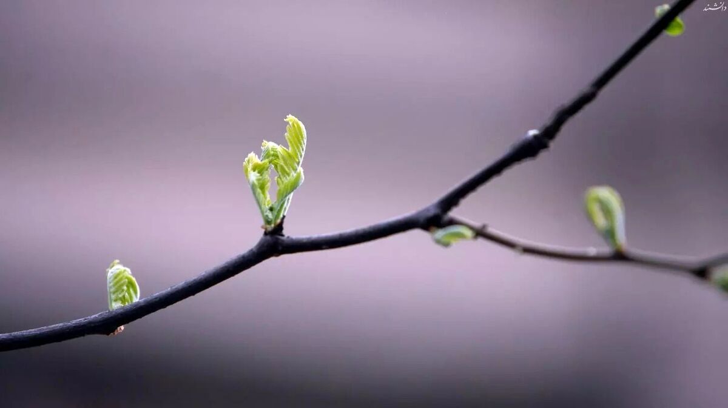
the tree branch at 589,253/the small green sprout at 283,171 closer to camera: the tree branch
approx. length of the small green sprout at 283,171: 3 cm
